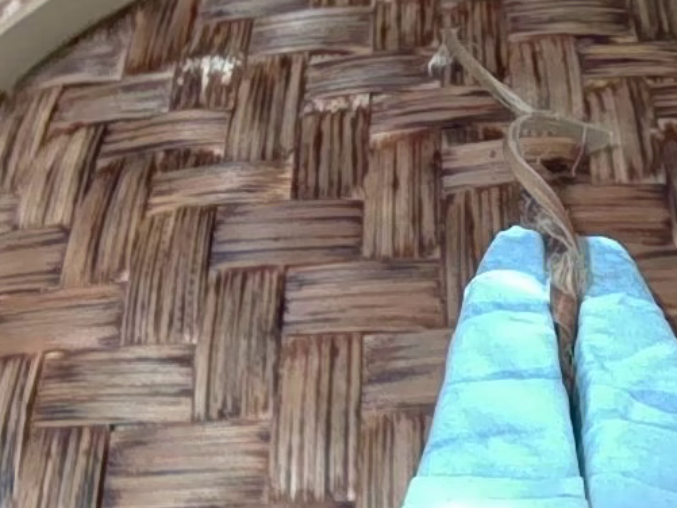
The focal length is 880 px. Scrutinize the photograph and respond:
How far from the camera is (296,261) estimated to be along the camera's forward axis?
15.9cm

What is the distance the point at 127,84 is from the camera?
7.57 inches

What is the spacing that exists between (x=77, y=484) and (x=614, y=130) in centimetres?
11.3

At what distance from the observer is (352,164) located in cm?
16.8

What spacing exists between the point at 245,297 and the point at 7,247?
4.9 cm

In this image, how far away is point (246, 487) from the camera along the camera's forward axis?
139mm

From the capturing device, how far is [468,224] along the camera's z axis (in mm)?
156

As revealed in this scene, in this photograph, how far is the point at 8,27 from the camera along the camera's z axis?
19.8cm

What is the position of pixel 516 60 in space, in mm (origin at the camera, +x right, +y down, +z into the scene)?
(37, -39, 176)

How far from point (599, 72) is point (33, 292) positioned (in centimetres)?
11.5

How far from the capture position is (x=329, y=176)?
167 millimetres

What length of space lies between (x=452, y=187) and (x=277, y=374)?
0.047 metres

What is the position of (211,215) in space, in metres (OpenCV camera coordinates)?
(-0.023, -0.007, 0.168)

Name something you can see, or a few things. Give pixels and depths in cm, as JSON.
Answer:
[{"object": "lid", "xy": [220, 337], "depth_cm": 15.4}]

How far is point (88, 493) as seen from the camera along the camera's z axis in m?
0.145
